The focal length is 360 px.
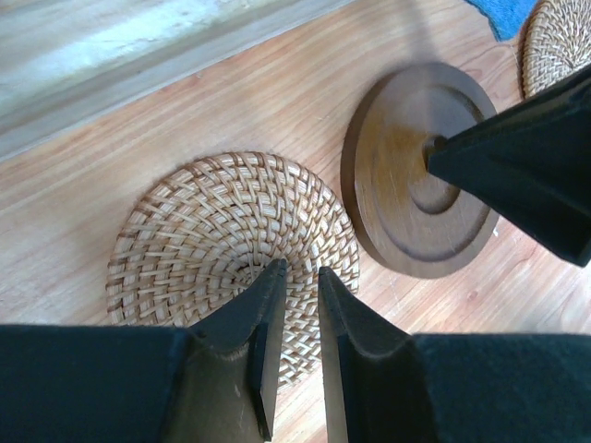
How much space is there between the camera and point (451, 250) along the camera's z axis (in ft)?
0.645

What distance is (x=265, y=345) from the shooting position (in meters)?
0.088

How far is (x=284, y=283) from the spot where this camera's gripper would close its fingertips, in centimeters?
1.0

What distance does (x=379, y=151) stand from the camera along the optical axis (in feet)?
0.556

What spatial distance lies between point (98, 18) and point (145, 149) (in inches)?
2.29

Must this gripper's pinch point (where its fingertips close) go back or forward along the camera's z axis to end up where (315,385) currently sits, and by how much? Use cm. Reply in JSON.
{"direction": "forward", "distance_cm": 2.5}

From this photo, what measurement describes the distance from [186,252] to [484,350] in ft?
0.391

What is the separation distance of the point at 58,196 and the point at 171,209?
36 mm

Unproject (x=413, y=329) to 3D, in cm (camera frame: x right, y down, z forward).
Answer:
(6.3, 5.8, 20.1)

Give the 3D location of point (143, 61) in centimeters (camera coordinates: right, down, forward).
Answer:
(-3.8, -4.0, 8.7)

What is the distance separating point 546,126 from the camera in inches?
4.94

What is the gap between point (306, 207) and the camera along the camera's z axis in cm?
15.6

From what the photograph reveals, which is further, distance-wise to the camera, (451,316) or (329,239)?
(451,316)

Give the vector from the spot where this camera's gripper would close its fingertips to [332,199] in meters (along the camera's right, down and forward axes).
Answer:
(0.015, -0.030, 0.014)

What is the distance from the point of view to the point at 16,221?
4.50 inches

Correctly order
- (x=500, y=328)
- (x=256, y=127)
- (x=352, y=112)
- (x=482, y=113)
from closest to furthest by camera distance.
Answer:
(x=256, y=127), (x=352, y=112), (x=482, y=113), (x=500, y=328)

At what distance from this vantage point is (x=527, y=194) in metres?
0.146

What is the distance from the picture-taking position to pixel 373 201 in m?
0.170

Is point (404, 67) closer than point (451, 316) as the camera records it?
Yes

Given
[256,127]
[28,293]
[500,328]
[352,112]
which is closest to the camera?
[28,293]

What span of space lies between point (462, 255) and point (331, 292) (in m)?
0.124

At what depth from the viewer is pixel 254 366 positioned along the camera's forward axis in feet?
0.237

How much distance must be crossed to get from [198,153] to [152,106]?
2.3 centimetres

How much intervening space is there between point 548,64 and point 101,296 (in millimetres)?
279

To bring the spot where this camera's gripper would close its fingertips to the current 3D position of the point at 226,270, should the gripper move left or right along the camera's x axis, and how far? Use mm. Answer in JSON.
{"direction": "left", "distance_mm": 29}

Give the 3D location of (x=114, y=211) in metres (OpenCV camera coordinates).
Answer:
(-0.066, -0.005, 0.127)
